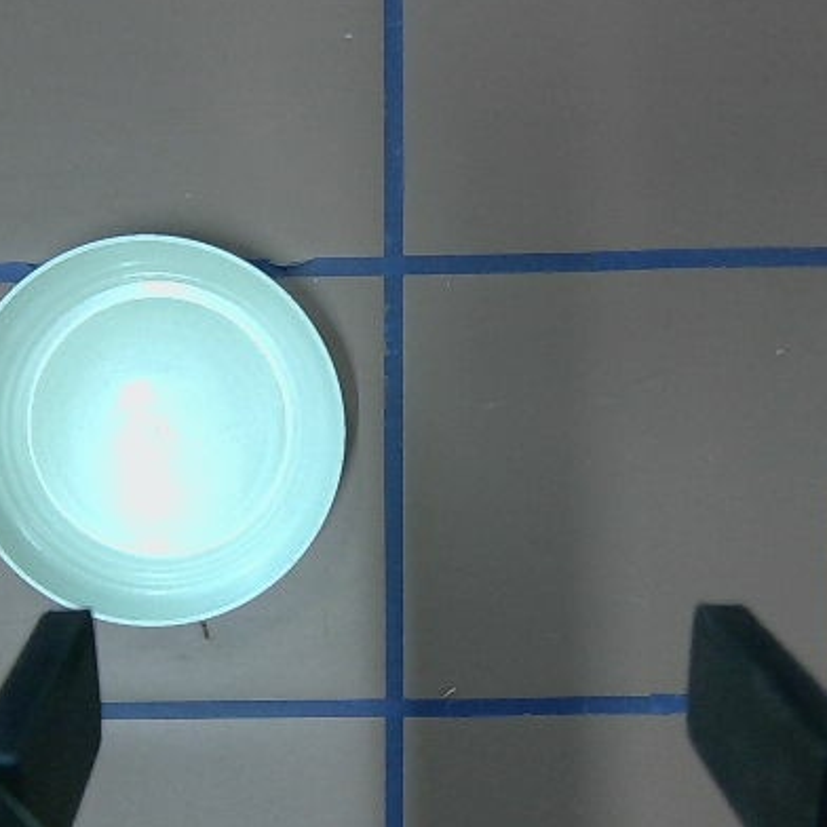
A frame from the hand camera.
Question: Suppose the picture is shown in a mirror. Does the pale mint plate at (150,418) then appear on the right?
Answer: yes

Question: If the image were rotated a full 360 degrees, which side would the pale mint plate at (150,418) be on, left or right?
Answer: left

